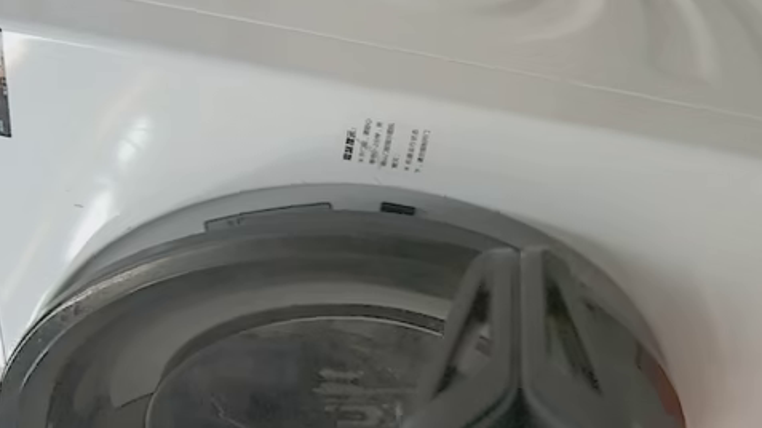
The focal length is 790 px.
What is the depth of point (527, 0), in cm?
60.3
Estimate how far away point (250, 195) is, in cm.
46.8
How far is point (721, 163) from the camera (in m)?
0.471
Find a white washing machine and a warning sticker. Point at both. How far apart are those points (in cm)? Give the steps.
White washing machine: pixel (179, 77), depth ≈ 42.8 cm
Warning sticker: pixel (385, 144), depth ≈ 45.7 cm
Difference in the image plane ≈ 11.4 cm
Depth difference = 45.7 − 42.8 = 2.9 cm
Total distance = √(difference in the image plane² + depth difference²) = √(11.4² + 2.9²) = 11.8 cm
